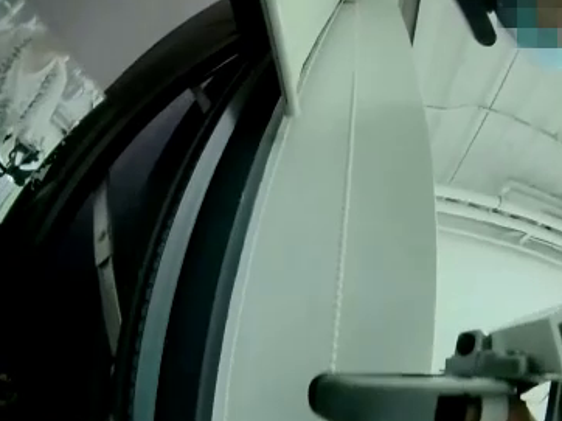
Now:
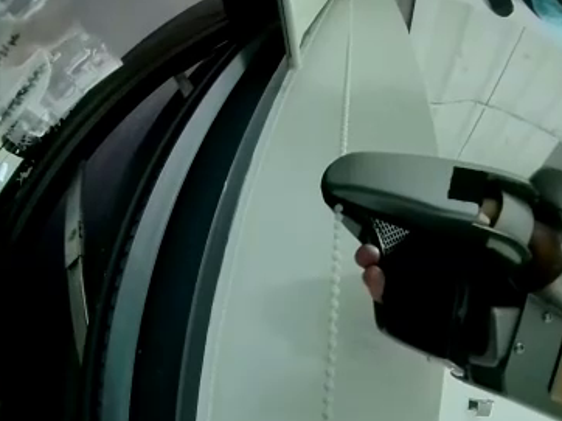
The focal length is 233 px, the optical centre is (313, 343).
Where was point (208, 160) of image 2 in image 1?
[227, 174]
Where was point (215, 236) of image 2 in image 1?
[234, 243]
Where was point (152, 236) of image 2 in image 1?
[181, 242]
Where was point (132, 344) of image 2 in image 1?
[162, 334]
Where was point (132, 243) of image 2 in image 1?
[165, 245]
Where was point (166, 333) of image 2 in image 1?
[192, 326]
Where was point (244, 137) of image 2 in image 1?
[259, 153]
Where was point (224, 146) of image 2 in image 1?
[241, 161]
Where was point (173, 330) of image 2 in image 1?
[198, 323]
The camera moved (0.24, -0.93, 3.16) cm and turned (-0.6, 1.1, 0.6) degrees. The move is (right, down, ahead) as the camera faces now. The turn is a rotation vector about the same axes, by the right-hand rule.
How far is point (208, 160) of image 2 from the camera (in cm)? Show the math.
Match in image 1: (227, 174)
Lens distortion: too large to triangulate
Estimated depth ≈ 20.1 cm
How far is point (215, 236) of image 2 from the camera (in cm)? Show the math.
Match in image 1: (234, 243)
Lens distortion: too large to triangulate
Estimated depth ≈ 19.8 cm
